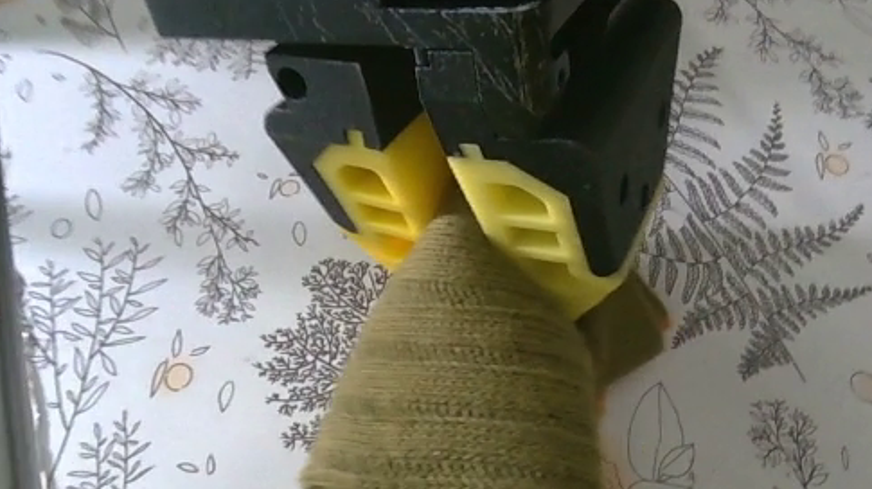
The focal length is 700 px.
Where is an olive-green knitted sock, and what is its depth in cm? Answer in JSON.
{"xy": [453, 484], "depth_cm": 11.4}
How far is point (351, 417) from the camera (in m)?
0.128
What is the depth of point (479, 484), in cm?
11.3
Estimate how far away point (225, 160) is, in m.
0.217
